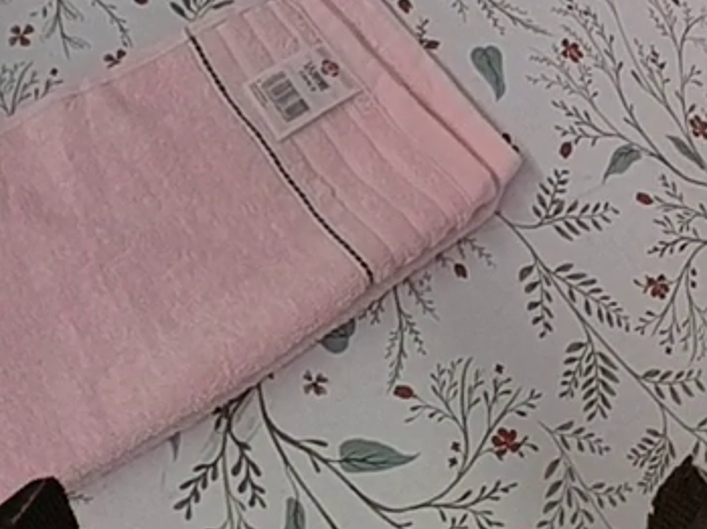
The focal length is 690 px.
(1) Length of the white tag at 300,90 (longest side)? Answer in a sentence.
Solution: The longest visible dimension of the white tag at 300,90 is 43 mm.
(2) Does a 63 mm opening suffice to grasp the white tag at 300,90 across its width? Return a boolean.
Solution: True
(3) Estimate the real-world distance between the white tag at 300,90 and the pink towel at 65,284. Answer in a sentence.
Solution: From the white tag at 300,90 to the pink towel at 65,284 it is 134 mm.
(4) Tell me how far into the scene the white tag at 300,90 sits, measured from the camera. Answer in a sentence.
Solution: The white tag at 300,90 lies at roughly 312 mm from the camera.
